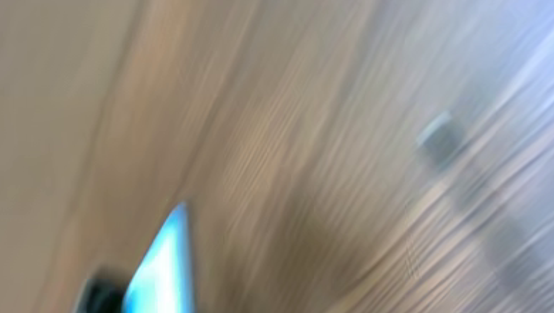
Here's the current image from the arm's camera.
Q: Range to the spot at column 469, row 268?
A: about 34.5 cm
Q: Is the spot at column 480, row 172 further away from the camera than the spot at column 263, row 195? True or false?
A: false
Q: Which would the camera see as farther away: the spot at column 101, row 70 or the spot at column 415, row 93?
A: the spot at column 101, row 70
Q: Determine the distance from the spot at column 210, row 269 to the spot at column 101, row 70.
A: about 27.2 cm
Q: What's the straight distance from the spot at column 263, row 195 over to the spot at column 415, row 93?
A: about 17.0 cm
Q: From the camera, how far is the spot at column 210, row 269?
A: about 49.9 cm
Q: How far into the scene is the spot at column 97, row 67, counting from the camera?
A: about 53.5 cm
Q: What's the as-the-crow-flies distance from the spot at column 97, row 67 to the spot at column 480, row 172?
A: about 42.4 cm
